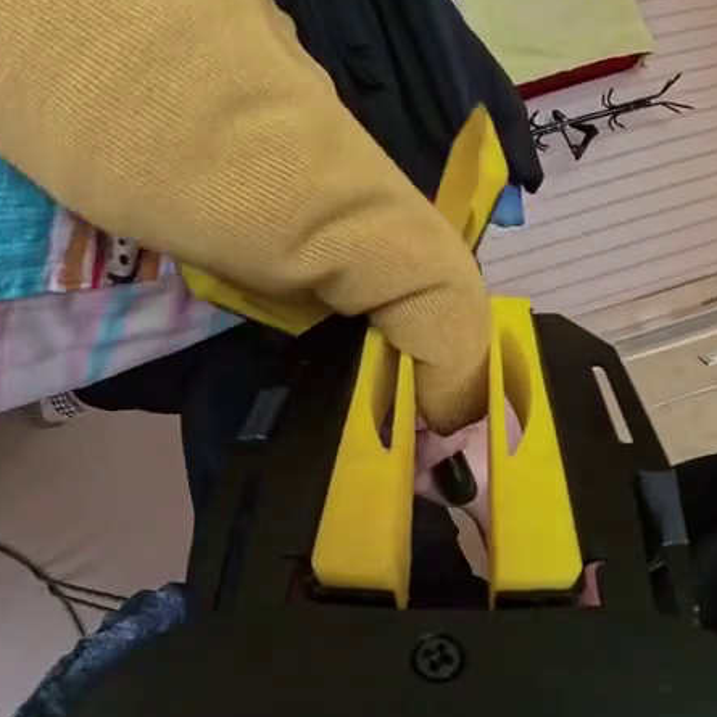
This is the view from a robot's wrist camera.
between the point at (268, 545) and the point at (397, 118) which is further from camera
Probably the point at (397, 118).
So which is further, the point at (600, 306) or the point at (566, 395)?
Looks like the point at (600, 306).
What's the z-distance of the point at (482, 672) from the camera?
Roughly 1.9 inches from the viewpoint.
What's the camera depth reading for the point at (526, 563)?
The camera is 2.5 inches from the point at (526, 563).
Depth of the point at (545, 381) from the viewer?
That's 3.5 inches.
